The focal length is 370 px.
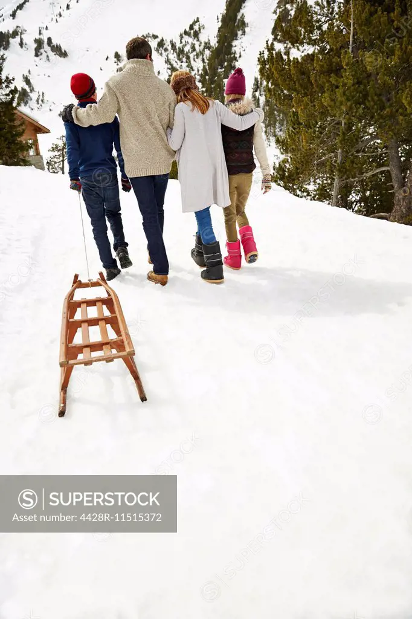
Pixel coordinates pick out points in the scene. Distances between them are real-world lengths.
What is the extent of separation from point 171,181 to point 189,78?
273 inches

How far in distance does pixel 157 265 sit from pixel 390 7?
899 cm

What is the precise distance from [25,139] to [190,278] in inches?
1023

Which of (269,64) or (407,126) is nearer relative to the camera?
(407,126)

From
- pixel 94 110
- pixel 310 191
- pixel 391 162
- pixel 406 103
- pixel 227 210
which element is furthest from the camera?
pixel 310 191

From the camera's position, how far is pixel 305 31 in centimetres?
963

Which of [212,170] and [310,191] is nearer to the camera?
[212,170]

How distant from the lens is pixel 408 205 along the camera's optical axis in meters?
9.55

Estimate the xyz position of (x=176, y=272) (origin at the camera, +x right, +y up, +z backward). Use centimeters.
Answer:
(-31, 40, -401)

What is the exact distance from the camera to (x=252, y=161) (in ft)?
11.8

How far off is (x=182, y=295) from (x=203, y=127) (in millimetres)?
1465

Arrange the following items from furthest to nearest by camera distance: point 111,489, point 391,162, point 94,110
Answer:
1. point 391,162
2. point 94,110
3. point 111,489

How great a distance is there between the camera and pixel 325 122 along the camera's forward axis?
10172 millimetres

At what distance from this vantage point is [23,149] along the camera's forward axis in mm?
21234

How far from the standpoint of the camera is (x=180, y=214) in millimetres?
6355

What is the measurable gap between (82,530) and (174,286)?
2.40m

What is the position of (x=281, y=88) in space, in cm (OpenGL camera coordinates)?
(209, 608, -1030)

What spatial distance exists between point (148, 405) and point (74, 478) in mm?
572

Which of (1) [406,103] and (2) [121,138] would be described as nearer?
(2) [121,138]

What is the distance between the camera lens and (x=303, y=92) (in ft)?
32.3

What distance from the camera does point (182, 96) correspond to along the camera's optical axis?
3064 millimetres

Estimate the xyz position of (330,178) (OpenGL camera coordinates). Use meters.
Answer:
(3.74, 3.94, -11.22)

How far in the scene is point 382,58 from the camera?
8.11 metres
